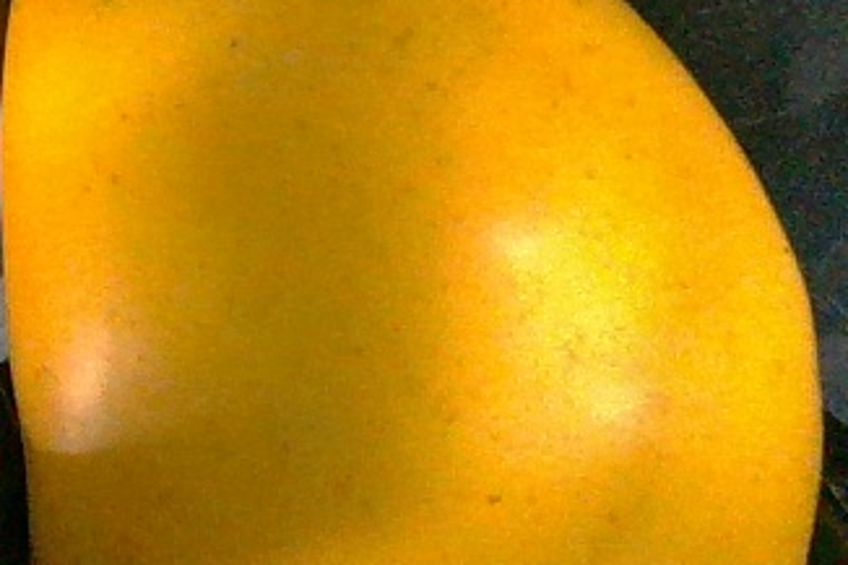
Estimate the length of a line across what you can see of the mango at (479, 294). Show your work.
Real span ~ 5.6 cm
Endpoints: (9, 294), (807, 294)
Apparent span = 807 - 9 = 798 px
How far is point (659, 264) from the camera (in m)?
0.07
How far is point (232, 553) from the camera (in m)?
0.07
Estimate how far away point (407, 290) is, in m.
0.06
